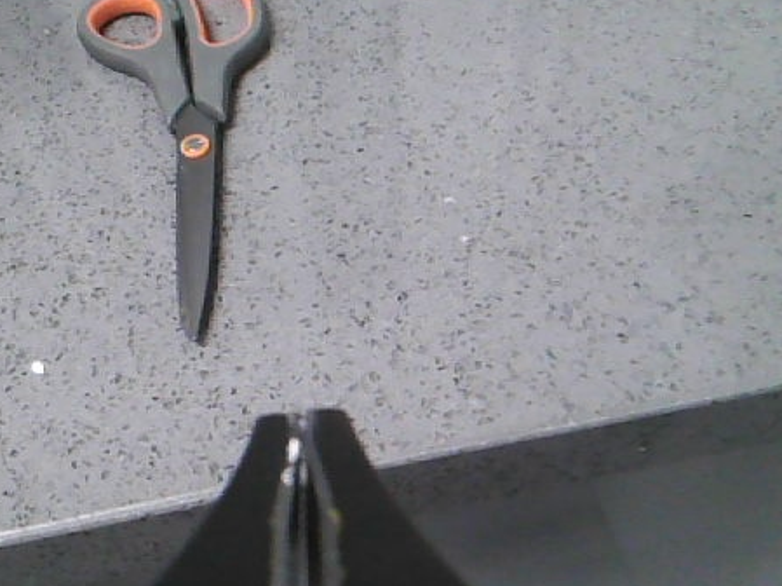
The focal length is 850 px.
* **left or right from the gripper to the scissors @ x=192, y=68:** left
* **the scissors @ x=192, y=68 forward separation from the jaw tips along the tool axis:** 24.3 centimetres
